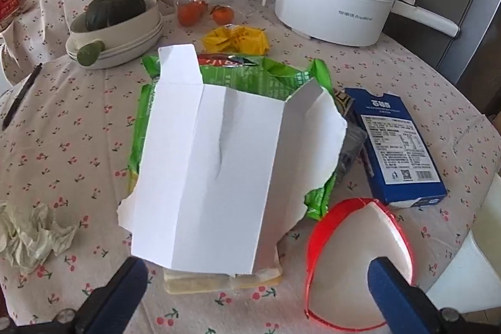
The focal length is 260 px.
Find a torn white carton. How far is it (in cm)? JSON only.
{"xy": [220, 174], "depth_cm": 16.2}
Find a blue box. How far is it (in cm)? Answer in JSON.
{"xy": [399, 140], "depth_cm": 26.5}
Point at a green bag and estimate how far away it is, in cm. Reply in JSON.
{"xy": [267, 78], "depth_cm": 20.9}
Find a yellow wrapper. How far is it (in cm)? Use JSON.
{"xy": [235, 39], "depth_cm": 35.7}
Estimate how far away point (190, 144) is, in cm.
16.1
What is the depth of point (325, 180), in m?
0.20
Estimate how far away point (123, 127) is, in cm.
27.3
